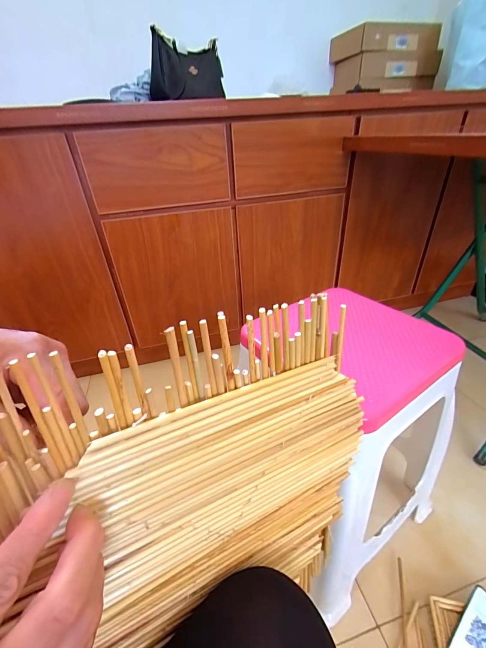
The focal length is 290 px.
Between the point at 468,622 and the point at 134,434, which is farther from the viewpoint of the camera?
the point at 468,622

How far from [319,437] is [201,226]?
756 mm

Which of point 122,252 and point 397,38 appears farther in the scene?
point 397,38

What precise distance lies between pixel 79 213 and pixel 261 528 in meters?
0.847

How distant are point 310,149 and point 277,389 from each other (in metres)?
0.881

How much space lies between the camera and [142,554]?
20.5 centimetres

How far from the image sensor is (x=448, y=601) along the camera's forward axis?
1.690 feet

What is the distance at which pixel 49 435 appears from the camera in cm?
15.7

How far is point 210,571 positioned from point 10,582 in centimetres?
16.7

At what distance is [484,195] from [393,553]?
0.982 metres

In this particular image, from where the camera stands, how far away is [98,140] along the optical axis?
2.307 ft

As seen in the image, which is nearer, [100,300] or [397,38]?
[100,300]

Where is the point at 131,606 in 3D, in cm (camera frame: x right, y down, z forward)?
(-8.0, 20.3, 21.2)

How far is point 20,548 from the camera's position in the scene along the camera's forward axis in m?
0.135

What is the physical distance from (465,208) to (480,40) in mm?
531

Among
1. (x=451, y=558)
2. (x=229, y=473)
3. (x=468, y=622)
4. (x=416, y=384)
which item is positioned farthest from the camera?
(x=451, y=558)

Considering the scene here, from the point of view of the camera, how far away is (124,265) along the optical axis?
0.902 metres

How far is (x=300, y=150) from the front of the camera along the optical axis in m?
0.865

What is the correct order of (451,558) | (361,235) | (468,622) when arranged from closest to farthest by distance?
(468,622)
(451,558)
(361,235)

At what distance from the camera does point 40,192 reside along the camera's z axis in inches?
29.24

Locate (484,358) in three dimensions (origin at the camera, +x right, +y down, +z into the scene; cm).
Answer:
(71.1, 10.2, 86.7)

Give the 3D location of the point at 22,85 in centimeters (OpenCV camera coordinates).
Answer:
(-85.3, -92.1, 113.8)

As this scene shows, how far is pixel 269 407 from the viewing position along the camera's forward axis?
22.2 centimetres
